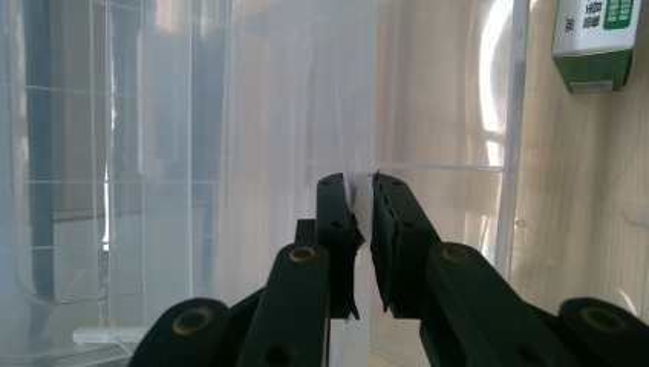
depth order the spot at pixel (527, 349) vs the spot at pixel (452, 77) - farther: the spot at pixel (452, 77)
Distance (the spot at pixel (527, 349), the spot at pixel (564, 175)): 0.222 meters
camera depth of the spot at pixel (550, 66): 0.226 meters
